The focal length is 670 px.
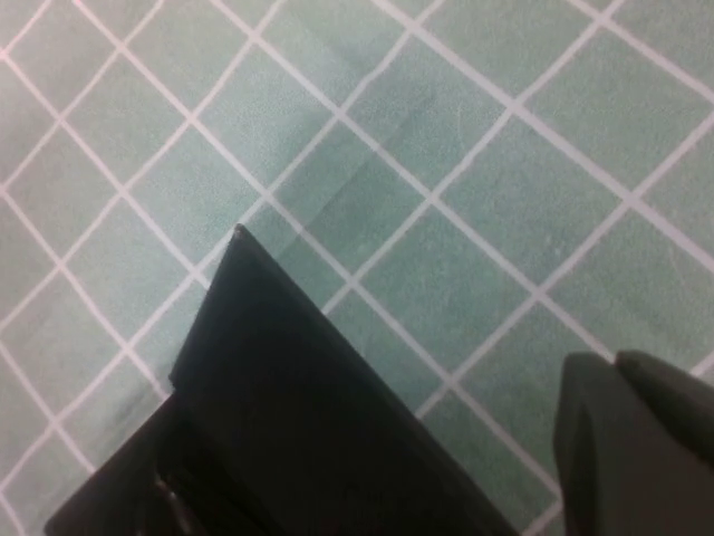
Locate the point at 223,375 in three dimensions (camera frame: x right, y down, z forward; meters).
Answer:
(-0.036, 0.025, 0.184)

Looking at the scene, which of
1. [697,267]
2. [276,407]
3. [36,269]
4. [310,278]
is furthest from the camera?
[36,269]

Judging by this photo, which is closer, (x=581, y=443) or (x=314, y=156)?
(x=581, y=443)

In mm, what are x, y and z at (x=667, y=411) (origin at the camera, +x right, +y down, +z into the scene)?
(44, 18, 96)

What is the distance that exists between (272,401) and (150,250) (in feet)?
0.37

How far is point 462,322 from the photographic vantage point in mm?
220

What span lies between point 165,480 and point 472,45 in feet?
0.57

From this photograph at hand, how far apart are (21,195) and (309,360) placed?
0.607ft

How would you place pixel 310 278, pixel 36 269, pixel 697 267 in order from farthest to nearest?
1. pixel 36 269
2. pixel 310 278
3. pixel 697 267

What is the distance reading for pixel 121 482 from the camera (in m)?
0.19

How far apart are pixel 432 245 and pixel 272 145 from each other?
0.07 metres

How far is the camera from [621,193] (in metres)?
0.21

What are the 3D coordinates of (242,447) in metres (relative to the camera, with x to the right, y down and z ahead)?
(-0.031, 0.045, 0.186)

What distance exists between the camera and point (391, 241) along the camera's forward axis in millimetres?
231

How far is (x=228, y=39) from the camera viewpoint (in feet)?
0.88

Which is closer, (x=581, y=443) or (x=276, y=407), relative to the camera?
(x=581, y=443)

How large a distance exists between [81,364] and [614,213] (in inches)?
7.82

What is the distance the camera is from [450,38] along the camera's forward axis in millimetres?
241

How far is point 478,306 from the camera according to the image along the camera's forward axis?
0.22 m

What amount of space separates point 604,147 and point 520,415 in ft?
0.29

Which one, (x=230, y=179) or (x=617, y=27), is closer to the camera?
(x=617, y=27)

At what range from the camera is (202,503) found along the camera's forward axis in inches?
7.80

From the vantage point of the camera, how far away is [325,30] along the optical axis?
25.7cm
